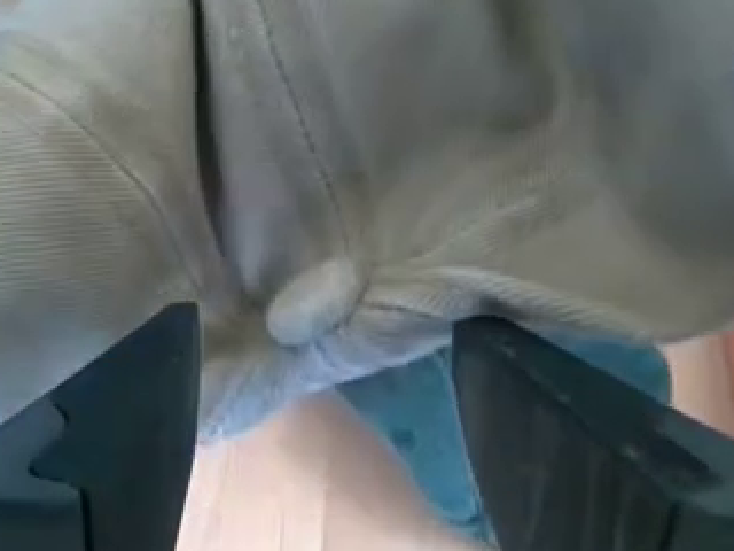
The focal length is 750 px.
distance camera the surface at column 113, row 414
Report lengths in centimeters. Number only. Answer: 6.9
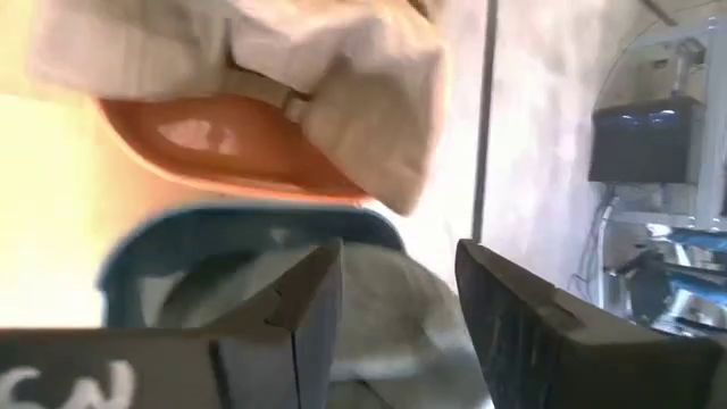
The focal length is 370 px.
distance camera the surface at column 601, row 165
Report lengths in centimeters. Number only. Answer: 237.6
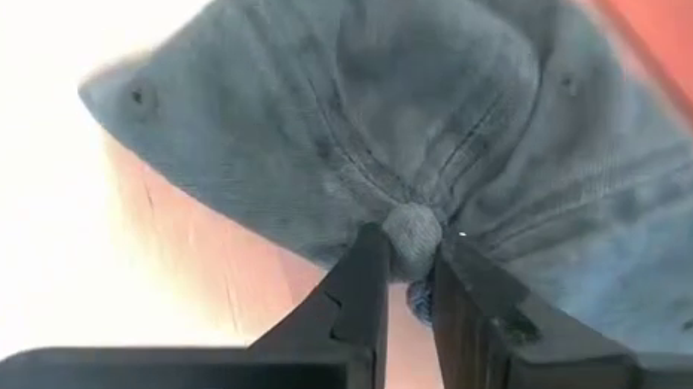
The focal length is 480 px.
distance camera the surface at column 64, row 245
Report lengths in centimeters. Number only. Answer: 14.3
